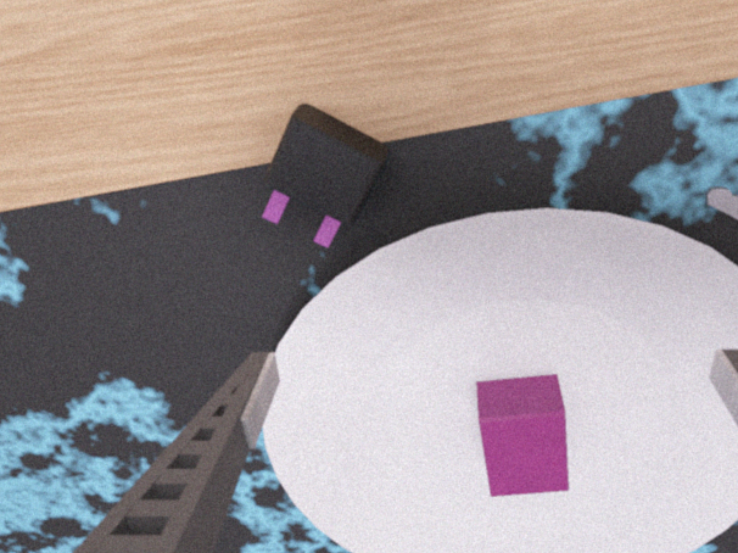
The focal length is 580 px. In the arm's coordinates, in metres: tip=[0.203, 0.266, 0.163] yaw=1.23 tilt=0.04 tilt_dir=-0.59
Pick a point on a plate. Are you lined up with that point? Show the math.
Plate: pixel (521, 313)
Going straight down, the gripper lands at: (477, 178)
Gap right in the image ≈ 0.021 m
Gap up in the image ≈ -0.065 m
Image right, in the arm's axes = (cos(yaw), sin(yaw)) = (cos(1.23), sin(1.23)) = (0.334, 0.942)
Image up, in the arm's axes = (-sin(yaw), cos(yaw)) = (-0.942, 0.334)
Move = gap right * image right + gap up * image up = 0.021 * (0.334, 0.942) + (-0.065) * (-0.942, 0.334) = (0.068, -0.002) m
New position = tip + move = (0.203, 0.266) + (0.068, -0.002) = (0.271, 0.264) m
Length of the move = sqrt(0.068^2 + (-0.002)^2) = 0.068 m
Lined up (within 0.02 m)? 0.068 >= 0.02, so no
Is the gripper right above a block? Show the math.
Block: pixel (524, 435)
Going straight down, the gripper lands at: (477, 178)
Gap right in the image ≈ 0.021 m
Gap up in the image ≈ -0.114 m
Image right, in the arm's axes = (cos(yaw), sin(yaw)) = (cos(1.23), sin(1.23)) = (0.334, 0.942)
Image up, in the arm's axes = (-sin(yaw), cos(yaw)) = (-0.942, 0.334)
Move = gap right * image right + gap up * image up = 0.021 * (0.334, 0.942) + (-0.114) * (-0.942, 0.334) = (0.114, -0.018) m
New position = tip + move = (0.203, 0.266) + (0.114, -0.018) = (0.317, 0.248) m
Length of the move = sqrt(0.114^2 + (-0.018)^2) = 0.115 m
Lined up (within 0.02 m)? 0.115 >= 0.02, so no
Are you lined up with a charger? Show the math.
Charger: pixel (324, 169)
Going straight down, the gripper lands at: (477, 178)
Gap right in the image ≈ -0.056 m
Gap up in the image ≈ 0.012 m
Image right, in the arm's axes = (cos(yaw), sin(yaw)) = (cos(1.23), sin(1.23)) = (0.334, 0.942)
Image up, in the arm's axes = (-sin(yaw), cos(yaw)) = (-0.942, 0.334)
Move = gap right * image right + gap up * image up = -0.056 * (0.334, 0.942) + 0.012 * (-0.942, 0.334) = (-0.030, -0.049) m
New position = tip + move = (0.203, 0.266) + (-0.030, -0.049) = (0.173, 0.217) m
Length of the move = sqrt((-0.030)^2 + (-0.049)^2) = 0.057 m
Lined up (within 0.02 m)? 0.057 >= 0.02, so no
